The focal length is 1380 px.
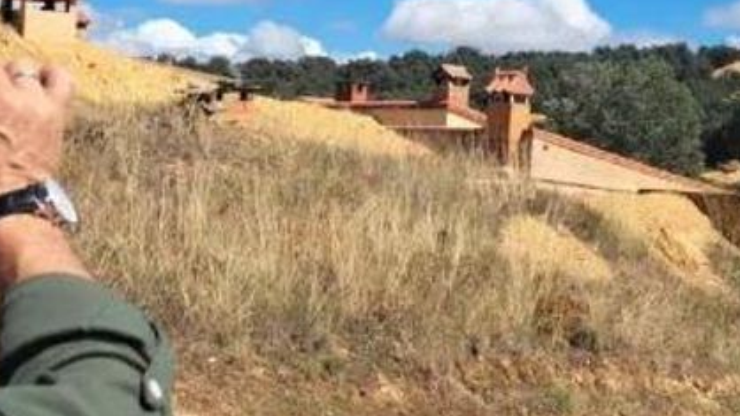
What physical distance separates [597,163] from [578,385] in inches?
984

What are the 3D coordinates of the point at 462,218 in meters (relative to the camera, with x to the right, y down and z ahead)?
(0.75, 0.09, 11.30)

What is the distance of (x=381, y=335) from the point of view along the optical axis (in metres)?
8.96

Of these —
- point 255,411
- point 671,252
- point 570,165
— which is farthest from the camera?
point 570,165

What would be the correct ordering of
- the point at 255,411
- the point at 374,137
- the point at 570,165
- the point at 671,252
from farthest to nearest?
1. the point at 570,165
2. the point at 374,137
3. the point at 671,252
4. the point at 255,411

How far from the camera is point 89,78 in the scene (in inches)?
1260

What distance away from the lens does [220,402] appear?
764cm

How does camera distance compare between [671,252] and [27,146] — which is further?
[671,252]

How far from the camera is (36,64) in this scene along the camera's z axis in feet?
5.22

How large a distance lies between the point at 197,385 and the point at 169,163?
5.14 meters

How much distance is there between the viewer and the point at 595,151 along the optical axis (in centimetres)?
3433

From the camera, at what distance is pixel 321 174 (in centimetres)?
1394

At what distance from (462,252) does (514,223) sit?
3216 millimetres

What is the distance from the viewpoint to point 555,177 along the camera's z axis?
104 feet

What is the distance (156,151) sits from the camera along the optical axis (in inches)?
541

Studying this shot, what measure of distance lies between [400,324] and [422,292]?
55 cm

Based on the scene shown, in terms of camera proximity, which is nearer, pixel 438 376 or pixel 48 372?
pixel 48 372

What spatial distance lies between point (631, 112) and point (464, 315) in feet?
208

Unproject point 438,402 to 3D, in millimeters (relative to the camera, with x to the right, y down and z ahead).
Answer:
(409, 1178, 8454)

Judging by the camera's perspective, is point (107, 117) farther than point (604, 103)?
No

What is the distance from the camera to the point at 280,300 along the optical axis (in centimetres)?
882

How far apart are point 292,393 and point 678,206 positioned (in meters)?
17.7

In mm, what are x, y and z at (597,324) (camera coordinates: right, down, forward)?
(1646, 847, 10200)
